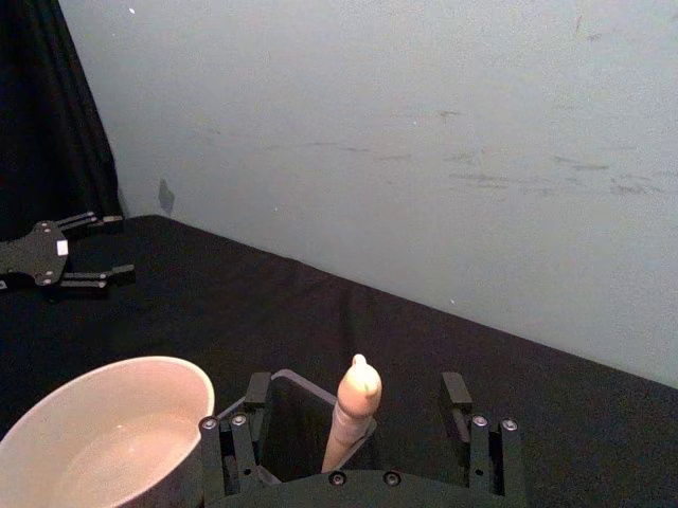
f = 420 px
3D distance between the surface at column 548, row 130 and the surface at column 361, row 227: 9.5 inches
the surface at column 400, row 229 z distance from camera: 19.2 inches
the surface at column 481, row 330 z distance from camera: 17.4 inches
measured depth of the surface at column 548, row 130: 13.7 inches
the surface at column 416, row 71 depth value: 15.9 inches
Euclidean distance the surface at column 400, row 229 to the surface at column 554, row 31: 9.5 inches
